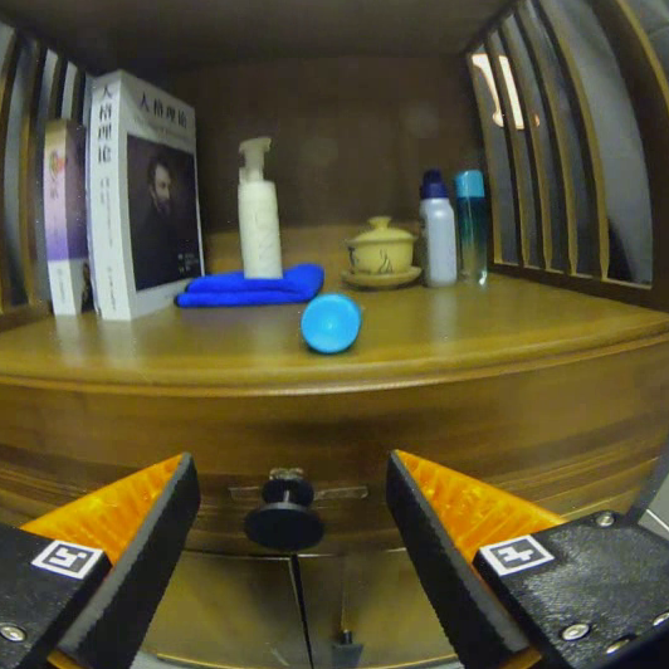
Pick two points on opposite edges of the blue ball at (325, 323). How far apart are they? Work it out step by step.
Real size ≈ 3.3 cm
Endpoints: (299, 323), (361, 323)
Apparent size = 361 − 299 = 62 px
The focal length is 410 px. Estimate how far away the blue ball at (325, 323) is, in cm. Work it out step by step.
Distance from the camera = focal length × real size / apparent size = 410 × 3.3 / 62 = 21.8 cm
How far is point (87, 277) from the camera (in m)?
0.410
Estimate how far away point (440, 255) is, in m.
0.410
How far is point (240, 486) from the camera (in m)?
0.197
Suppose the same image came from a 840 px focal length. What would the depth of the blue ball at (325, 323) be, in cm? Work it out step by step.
Distance from the camera = focal length × real size / apparent size = 840 × 3.3 / 62 = 44.7 cm
